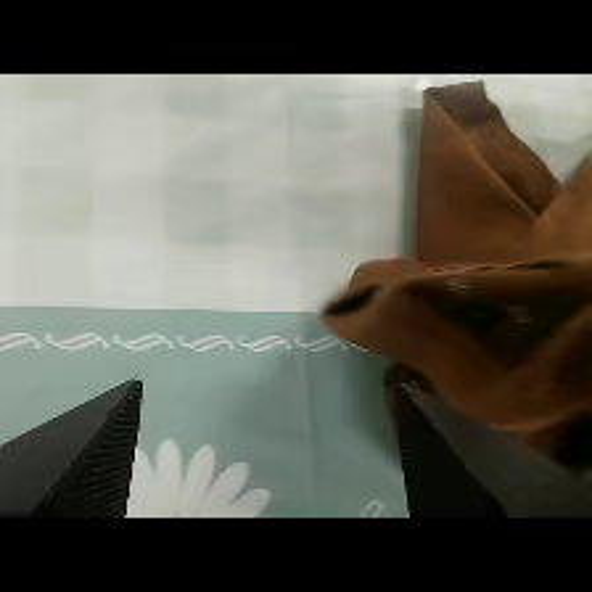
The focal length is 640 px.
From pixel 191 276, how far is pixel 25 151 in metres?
0.113

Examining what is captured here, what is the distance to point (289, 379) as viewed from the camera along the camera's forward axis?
36.9 centimetres

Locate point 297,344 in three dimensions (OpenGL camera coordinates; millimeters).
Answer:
(13, -23, -374)

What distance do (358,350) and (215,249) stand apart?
4.13 inches

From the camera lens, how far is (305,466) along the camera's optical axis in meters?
0.362

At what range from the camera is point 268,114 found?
396 millimetres

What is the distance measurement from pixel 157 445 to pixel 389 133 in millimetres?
248

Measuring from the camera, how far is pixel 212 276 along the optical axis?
0.367 meters

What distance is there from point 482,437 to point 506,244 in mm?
357

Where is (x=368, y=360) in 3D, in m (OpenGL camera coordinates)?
(0.056, -0.033, -0.386)

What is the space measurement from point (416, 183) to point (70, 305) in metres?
0.232

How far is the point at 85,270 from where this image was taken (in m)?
0.346

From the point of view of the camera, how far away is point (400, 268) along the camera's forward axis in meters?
0.380

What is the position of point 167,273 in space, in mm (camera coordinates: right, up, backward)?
(-61, 19, -359)

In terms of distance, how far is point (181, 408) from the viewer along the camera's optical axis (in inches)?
13.70

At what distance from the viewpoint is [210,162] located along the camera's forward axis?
14.90 inches

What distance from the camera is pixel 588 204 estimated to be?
0.447 m

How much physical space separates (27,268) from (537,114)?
36.4cm
